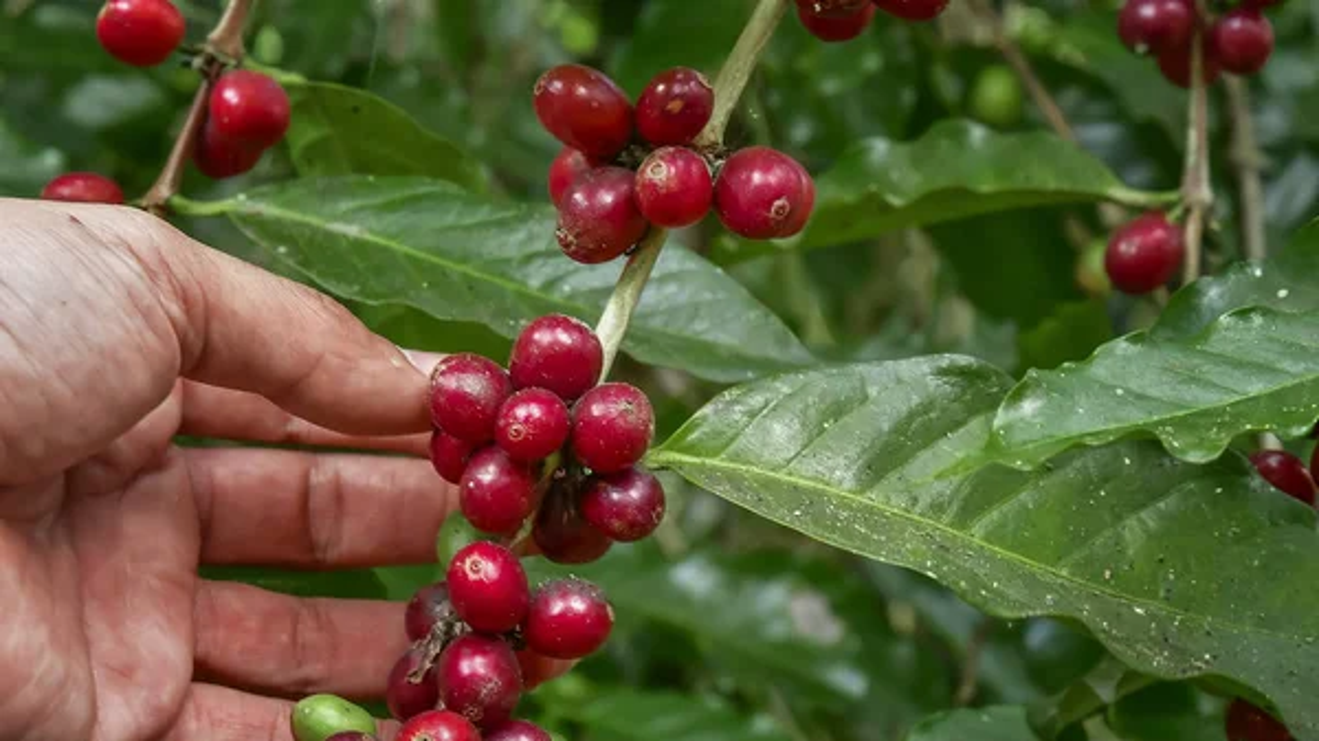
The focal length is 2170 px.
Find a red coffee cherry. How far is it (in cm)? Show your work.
Position in the image: (583, 108)
Edges: (541, 78), (627, 141)
Span in the image = sqrt((627 - 541)**2 + (141 - 78)**2) = 107 px
Real span ~ 1.6 cm
Distance from the camera = focal length * real span / span in the image = 2170 * 1.6 / 107 = 32.4 cm
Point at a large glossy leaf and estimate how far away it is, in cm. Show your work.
Position in the image: (500, 269)
Edges: (183, 203), (807, 352)
Span in the image = sqrt((807 - 183)**2 + (352 - 203)**2) = 642 px
Real span ~ 11.0 cm
Distance from the camera = focal length * real span / span in the image = 2170 * 11.0 / 642 = 37.2 cm
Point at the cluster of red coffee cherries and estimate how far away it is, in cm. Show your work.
Position in the image: (656, 166)
Edges: (541, 124), (812, 207)
Span in the image = sqrt((812 - 541)**2 + (207 - 124)**2) = 283 px
Real span ~ 4.2 cm
Distance from the camera = focal length * real span / span in the image = 2170 * 4.2 / 283 = 32.2 cm
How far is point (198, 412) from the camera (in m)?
0.396
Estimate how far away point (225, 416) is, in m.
0.400
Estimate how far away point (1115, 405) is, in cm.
29.6
